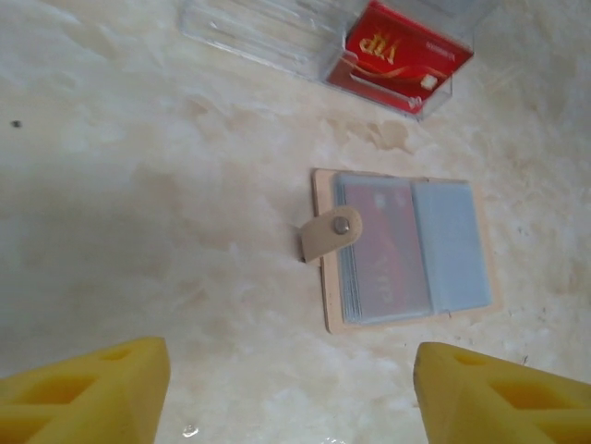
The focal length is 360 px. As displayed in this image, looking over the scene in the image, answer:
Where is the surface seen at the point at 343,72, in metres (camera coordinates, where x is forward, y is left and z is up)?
(0.253, -0.038, 0.107)

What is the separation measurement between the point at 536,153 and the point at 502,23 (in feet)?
0.49

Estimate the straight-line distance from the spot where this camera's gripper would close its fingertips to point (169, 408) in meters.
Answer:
0.11

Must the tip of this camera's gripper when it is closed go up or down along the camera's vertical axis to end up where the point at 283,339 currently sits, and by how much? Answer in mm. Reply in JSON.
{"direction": "down", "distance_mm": 31}

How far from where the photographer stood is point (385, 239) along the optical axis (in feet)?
0.80

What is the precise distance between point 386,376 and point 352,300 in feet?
0.18

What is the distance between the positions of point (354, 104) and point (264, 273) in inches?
5.73

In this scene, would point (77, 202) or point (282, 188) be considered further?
point (282, 188)

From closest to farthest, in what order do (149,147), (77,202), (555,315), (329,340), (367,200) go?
1. (77,202)
2. (149,147)
3. (329,340)
4. (367,200)
5. (555,315)

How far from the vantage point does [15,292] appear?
15.7cm

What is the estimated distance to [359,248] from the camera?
233mm

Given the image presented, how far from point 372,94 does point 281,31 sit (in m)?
0.08

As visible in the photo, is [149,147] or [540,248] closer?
[149,147]

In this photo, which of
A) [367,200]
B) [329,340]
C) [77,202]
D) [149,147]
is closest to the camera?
[77,202]

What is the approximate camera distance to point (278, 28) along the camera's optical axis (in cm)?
25.4

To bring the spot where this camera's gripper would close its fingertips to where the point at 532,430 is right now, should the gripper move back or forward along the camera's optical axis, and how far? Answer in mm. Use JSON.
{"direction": "back", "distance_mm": 39}

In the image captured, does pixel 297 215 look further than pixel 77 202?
Yes

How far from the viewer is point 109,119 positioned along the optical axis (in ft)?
0.62

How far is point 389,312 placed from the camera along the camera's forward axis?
0.23 m

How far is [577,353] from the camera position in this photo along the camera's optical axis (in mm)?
322

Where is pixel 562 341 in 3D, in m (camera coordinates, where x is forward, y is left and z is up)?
(0.316, -0.241, -0.103)

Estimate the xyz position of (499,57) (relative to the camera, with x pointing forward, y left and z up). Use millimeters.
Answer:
(375, -219, 175)

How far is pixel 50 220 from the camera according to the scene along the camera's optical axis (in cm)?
16.9

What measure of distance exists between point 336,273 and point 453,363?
15.0cm

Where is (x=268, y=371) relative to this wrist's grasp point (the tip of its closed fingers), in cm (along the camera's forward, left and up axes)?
(10.4, 1.2, -4.5)

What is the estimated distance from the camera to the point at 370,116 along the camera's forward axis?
0.28m

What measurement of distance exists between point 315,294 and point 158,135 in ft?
0.42
